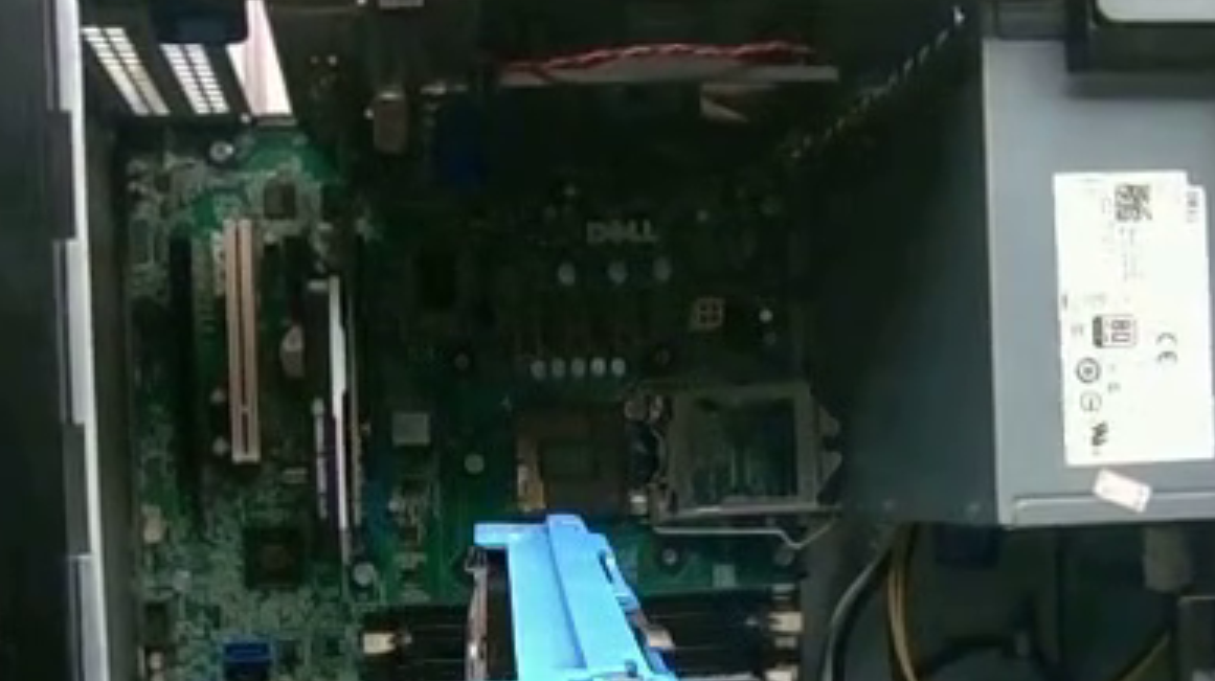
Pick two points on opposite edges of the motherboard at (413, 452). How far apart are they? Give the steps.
Actual size ≈ 24.9 cm
Edges: (136, 462), (829, 439)
Size in the image = √((829 - 136)² + (462 - 439)²) = 693 px
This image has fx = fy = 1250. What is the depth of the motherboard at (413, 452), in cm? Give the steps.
Depth = focal length × actual size / size in the image = 1250 × 24.9 / 693 = 44.9 cm
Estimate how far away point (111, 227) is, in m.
0.44
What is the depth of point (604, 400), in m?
0.46
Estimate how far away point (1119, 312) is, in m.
0.33
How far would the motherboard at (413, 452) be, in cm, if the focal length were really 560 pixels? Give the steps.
Depth = focal length × actual size / size in the image = 560 × 24.9 / 693 = 20.1 cm
